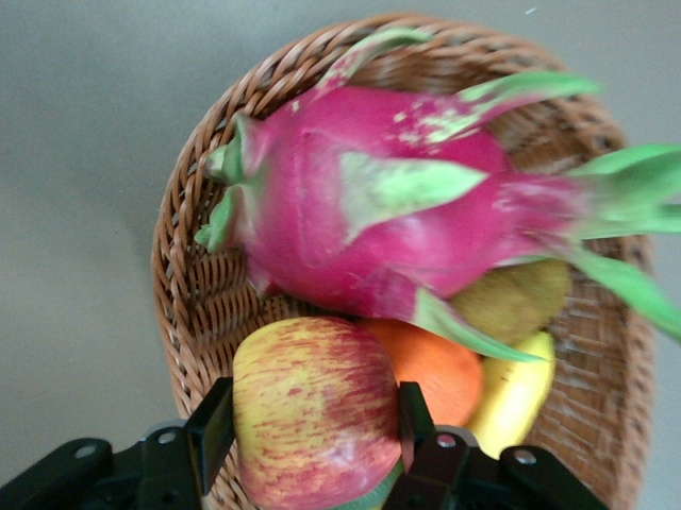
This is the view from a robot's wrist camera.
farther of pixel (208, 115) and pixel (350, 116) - Pixel (208, 115).
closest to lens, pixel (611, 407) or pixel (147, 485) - Pixel (147, 485).
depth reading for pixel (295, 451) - 12.8cm.
